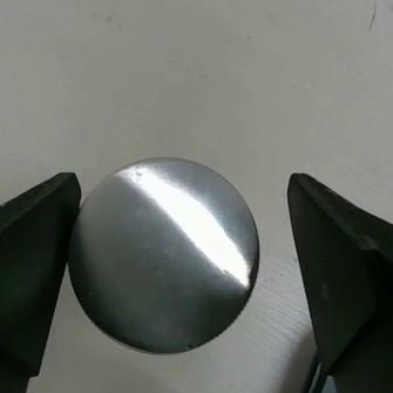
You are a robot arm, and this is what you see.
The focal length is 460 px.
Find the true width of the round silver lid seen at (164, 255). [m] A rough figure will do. 0.06 m
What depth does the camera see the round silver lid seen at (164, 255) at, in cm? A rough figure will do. 14 cm
